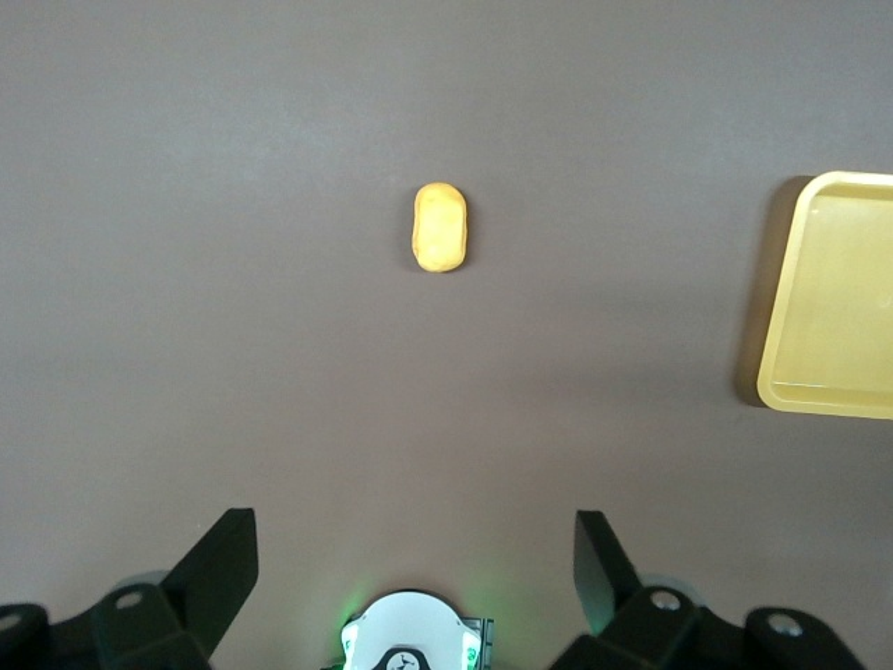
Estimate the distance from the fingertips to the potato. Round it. About 0.43 metres
